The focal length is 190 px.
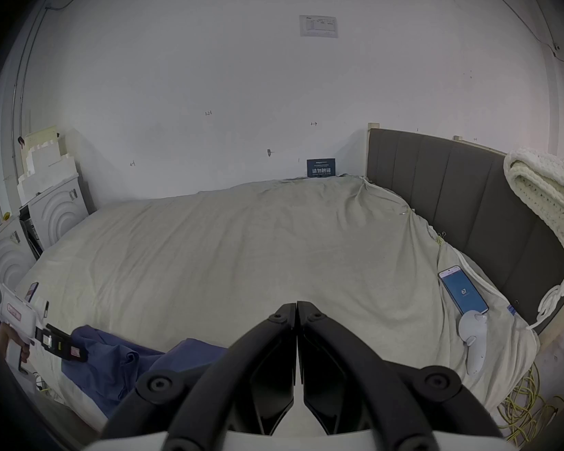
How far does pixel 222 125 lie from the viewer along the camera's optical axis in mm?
1007

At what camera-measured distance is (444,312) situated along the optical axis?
0.272m

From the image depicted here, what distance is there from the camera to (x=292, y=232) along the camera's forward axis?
0.606 m

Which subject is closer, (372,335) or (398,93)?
(372,335)

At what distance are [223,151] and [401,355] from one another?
1207 millimetres

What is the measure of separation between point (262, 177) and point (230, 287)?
33.61 inches

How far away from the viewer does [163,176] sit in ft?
3.713

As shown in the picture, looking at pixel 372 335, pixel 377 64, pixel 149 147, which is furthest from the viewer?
pixel 149 147

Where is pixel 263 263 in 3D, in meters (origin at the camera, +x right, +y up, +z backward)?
(-0.049, -0.098, -0.497)

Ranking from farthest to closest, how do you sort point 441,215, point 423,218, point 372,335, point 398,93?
point 398,93
point 423,218
point 441,215
point 372,335

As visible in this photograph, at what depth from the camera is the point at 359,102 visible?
3.100ft

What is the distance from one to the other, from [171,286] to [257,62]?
1.144 meters

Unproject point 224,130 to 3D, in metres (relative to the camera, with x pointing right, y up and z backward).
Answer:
(-0.346, 0.549, -1.024)

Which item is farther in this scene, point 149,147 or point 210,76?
point 149,147

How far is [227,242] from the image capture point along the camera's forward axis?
0.594 metres

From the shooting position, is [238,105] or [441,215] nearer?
[441,215]

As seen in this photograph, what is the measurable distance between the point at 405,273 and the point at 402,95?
1.175 metres

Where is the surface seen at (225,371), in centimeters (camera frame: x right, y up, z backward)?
(-1.9, -4.7, -5.1)

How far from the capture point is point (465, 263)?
0.327 meters

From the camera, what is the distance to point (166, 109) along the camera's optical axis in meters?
0.931

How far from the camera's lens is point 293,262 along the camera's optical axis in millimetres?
489

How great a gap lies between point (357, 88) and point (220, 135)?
86.0 cm

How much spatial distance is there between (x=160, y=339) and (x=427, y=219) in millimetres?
813
